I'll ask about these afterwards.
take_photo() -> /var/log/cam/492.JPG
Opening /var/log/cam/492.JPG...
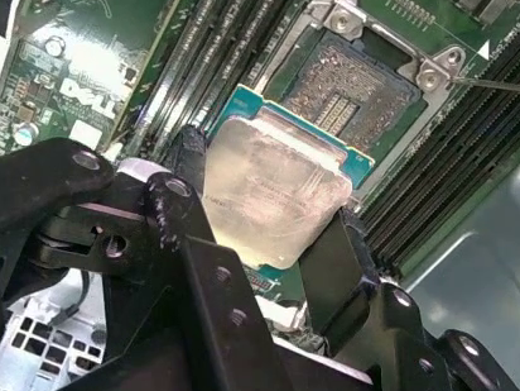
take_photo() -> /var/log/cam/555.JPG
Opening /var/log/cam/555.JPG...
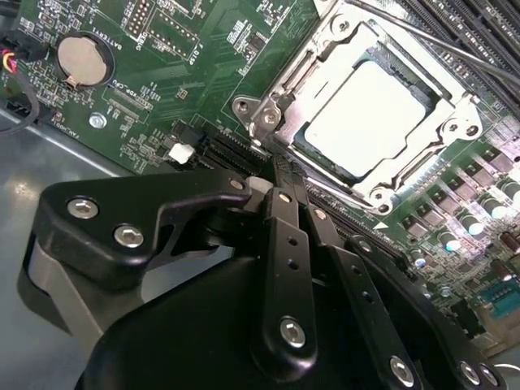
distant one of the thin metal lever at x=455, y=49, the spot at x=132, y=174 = spot at x=132, y=174
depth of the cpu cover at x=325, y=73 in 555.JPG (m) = 0.133
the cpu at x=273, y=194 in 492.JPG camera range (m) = 0.145
